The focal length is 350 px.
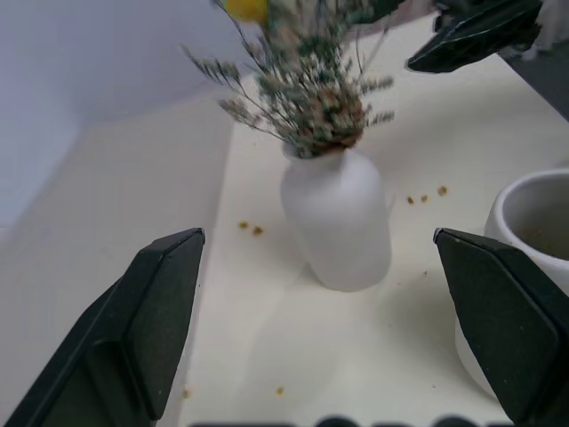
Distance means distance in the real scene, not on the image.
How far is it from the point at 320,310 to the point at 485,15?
9.36 inches

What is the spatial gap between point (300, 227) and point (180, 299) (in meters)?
0.178

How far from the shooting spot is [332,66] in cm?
18.4

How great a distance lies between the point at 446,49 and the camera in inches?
7.51

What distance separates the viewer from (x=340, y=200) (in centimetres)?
23.5

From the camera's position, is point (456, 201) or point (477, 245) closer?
point (477, 245)

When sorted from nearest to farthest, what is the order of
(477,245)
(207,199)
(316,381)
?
(477,245)
(316,381)
(207,199)

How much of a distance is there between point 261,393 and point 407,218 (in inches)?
8.05

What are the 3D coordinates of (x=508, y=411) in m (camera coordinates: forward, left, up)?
(0.072, -0.047, -0.041)

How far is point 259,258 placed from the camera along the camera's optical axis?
366 millimetres

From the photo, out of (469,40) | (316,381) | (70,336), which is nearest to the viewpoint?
(70,336)

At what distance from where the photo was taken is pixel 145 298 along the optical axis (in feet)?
0.212

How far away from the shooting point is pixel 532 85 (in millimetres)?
411

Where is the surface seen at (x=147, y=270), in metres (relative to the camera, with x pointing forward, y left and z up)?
(0.071, 0.028, -0.011)

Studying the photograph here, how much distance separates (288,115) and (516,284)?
0.519 ft

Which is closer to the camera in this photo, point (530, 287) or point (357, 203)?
point (530, 287)

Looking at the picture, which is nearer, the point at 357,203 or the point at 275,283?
the point at 357,203

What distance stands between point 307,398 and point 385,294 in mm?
104

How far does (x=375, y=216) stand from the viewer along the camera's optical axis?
0.259 meters

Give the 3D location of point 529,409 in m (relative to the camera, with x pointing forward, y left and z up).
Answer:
(0.067, -0.047, -0.037)

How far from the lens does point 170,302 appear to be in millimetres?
75

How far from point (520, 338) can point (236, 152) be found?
0.479 m

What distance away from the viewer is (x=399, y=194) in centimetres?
36.2
